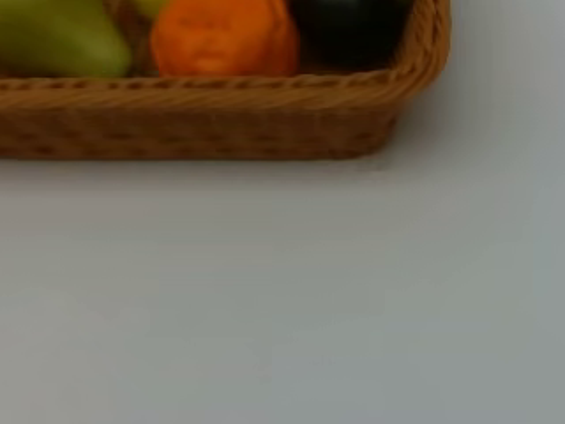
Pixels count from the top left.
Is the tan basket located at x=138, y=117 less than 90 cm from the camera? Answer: yes
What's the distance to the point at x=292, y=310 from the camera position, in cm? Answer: From the lens, the point at x=292, y=310 is about 49.6 cm away.
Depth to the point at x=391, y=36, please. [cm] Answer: The camera sees the point at x=391, y=36 at a depth of 56.6 cm.
